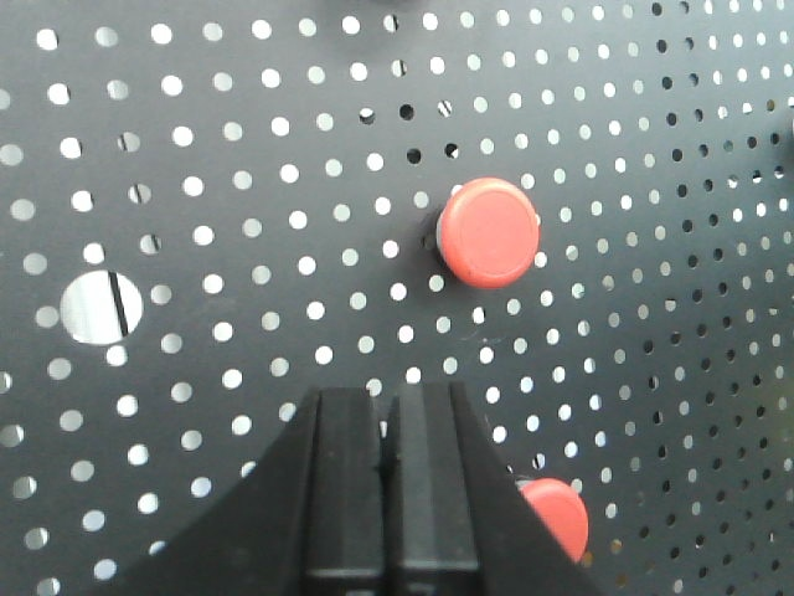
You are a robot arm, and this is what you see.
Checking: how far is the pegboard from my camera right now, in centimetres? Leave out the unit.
20.3
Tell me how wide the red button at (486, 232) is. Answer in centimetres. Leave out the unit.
3.9
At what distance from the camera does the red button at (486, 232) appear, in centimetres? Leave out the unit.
21.5
